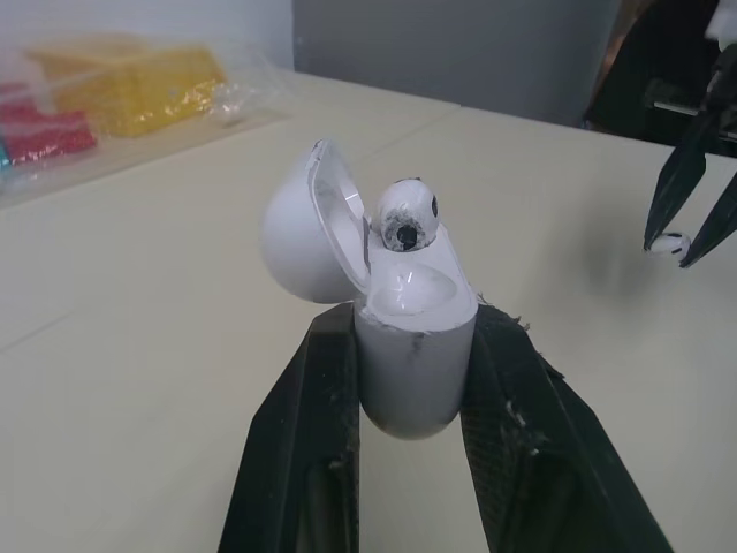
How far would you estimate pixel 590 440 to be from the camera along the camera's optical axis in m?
0.061

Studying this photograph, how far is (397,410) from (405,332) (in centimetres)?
1.6

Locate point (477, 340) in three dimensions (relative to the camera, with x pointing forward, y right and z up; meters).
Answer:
(0.072, 0.017, -0.010)

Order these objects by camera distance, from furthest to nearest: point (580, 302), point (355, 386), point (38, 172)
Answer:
point (38, 172)
point (580, 302)
point (355, 386)

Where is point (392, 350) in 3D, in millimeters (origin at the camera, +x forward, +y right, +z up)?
(70, 3, -11)

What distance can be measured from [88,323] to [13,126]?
299 millimetres

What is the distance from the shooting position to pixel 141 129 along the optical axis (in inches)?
19.08

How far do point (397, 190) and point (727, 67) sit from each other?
21.7cm

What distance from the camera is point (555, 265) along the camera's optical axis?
0.958 ft

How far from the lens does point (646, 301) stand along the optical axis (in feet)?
0.875

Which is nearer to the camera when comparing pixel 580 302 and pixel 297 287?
pixel 297 287

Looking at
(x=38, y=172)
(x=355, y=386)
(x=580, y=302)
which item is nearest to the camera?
(x=355, y=386)

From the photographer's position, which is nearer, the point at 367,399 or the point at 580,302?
the point at 367,399

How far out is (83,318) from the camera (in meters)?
0.233

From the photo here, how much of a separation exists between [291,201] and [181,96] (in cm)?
52.3

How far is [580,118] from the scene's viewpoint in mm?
895

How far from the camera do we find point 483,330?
2.88 inches

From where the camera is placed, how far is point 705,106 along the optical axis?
0.216 meters

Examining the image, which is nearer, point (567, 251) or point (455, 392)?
point (455, 392)

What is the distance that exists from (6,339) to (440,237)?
0.236 m

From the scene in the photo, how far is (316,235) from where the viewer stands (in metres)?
0.072

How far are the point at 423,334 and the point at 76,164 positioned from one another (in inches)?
16.70

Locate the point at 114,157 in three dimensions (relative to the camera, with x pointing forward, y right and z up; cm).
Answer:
(40.0, -22.9, 10.7)
